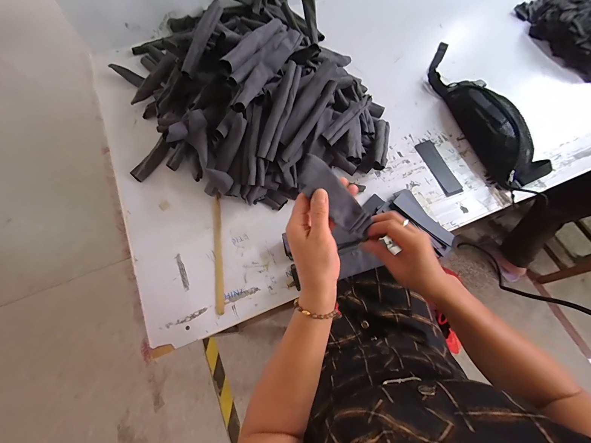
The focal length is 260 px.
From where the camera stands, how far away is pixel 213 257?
56.0 centimetres

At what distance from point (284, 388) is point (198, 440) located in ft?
3.55

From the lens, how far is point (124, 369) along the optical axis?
1167mm

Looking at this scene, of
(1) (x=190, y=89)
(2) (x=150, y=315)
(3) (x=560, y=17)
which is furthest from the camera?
(3) (x=560, y=17)

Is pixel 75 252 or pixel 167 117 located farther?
pixel 75 252

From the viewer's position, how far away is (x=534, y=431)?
23.0 centimetres

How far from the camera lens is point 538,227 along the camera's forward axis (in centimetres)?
123.6

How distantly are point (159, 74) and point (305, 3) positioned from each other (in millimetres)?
426

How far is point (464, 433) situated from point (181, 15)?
1.08m

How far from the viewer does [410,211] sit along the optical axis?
0.59m

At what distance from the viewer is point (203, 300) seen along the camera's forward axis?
52.3 cm

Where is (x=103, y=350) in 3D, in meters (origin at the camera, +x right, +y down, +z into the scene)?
(-0.857, 0.576, 1.172)

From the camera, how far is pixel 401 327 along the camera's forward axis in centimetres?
56.0

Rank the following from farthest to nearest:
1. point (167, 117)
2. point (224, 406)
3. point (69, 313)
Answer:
point (69, 313) > point (224, 406) > point (167, 117)

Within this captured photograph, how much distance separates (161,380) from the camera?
3.708 feet

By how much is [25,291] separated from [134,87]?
1258 mm

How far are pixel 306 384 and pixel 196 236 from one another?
374mm

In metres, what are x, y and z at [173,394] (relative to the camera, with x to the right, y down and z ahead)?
(-0.522, 0.743, 1.121)

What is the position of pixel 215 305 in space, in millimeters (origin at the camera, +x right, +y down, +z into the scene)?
(-158, 166, 518)

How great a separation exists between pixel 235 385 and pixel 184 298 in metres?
0.87

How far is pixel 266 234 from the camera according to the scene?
580 mm

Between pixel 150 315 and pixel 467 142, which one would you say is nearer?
pixel 150 315

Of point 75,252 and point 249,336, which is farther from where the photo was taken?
point 75,252
